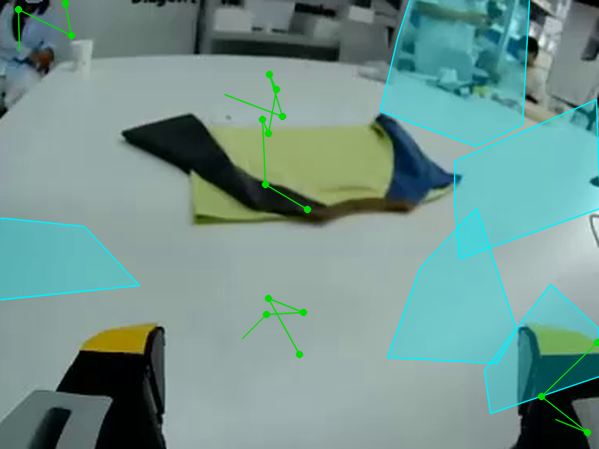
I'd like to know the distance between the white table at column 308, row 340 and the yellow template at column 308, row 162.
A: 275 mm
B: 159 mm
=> A
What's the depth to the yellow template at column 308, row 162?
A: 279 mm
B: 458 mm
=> B
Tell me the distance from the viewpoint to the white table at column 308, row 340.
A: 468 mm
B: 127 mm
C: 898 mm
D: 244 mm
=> D
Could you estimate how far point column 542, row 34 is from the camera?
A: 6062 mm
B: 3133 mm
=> B
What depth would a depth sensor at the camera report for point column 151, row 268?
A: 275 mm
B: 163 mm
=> A
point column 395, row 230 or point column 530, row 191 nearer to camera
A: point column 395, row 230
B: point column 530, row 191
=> A
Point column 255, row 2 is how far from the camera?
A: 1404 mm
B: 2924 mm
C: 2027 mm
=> C
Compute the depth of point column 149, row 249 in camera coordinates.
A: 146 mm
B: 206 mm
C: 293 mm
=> C
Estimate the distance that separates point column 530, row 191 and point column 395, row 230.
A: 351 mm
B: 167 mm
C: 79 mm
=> A
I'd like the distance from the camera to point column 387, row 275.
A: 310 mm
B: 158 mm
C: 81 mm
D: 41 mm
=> A
